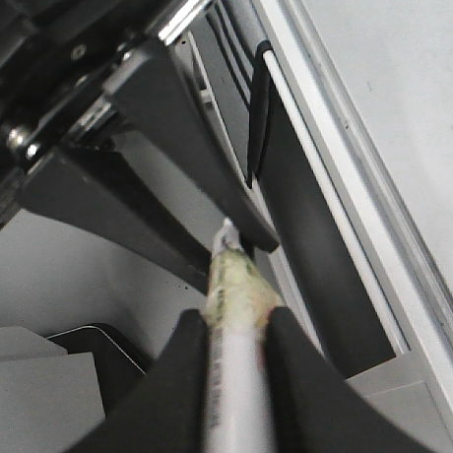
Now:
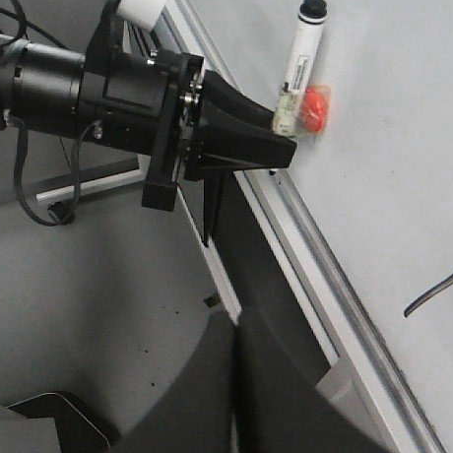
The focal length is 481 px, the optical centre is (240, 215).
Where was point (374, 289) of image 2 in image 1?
out of view
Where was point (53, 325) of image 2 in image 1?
[94, 257]
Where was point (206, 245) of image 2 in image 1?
[250, 187]
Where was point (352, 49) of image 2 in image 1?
out of view
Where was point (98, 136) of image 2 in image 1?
moved
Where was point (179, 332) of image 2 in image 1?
hidden
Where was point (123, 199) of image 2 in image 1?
hidden
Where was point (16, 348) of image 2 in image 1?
[58, 277]
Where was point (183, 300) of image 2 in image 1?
hidden
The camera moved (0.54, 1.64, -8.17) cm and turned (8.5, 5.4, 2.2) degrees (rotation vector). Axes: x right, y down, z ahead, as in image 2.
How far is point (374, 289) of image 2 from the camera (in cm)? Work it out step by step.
Same point in image 1: out of view, so can't triangulate
Estimated depth ≈ 31.3 cm
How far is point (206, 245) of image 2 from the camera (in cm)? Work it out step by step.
Same point in image 1: (250, 187)
Lens distortion: small
Corrected for the turn = (250, 187) rotated by (-8.5, -5.4, -2.2) degrees = (205, 259)
Shift in y = 259 - 245 = 14 px
Pixels from centre = 259 - 215 = 44 px
Depth = (focal length · move down - pixels from centre · move ahead) / shift = (481 · 1.64 - 44 · (-8.17)) / 14 = (788.84 - (-359.48)) / 14 = 1148.32 / 14 = 82.0 cm
